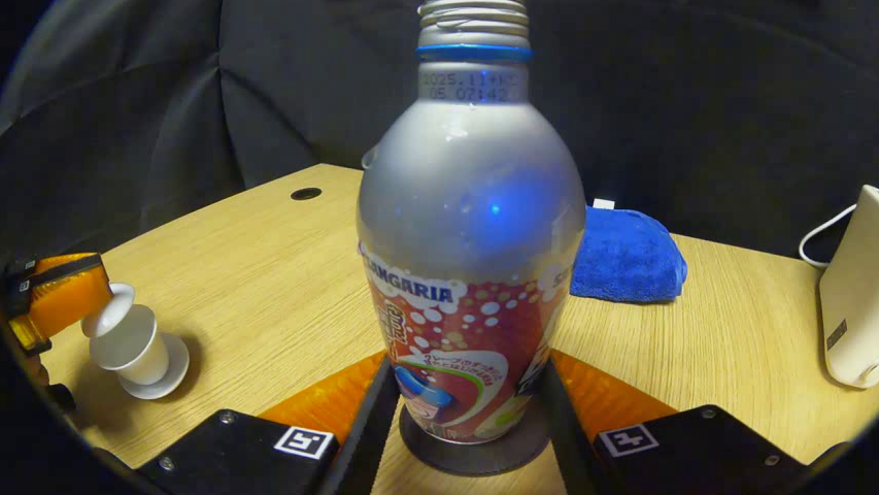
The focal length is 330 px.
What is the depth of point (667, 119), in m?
0.352
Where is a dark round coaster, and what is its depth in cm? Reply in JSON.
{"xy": [440, 455], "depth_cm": 14.3}
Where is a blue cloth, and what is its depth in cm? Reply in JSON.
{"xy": [632, 269], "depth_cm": 29.5}
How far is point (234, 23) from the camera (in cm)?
55.7
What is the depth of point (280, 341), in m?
0.252
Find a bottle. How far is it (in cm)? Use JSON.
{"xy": [472, 190], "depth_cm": 7.2}
